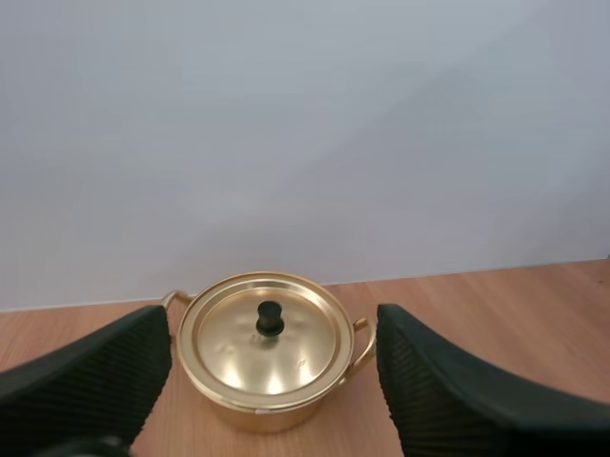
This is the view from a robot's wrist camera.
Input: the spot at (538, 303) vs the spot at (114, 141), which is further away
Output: The spot at (538, 303) is deeper.
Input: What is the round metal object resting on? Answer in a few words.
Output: a brown wood-look surface
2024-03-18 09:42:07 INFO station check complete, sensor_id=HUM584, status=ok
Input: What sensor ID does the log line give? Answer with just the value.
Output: HUM584
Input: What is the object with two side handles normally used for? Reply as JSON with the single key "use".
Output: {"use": "cooking food"}
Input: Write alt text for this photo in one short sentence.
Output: A shiny gold pot with its lid on sits on a brown table between two dark gripper fingers.
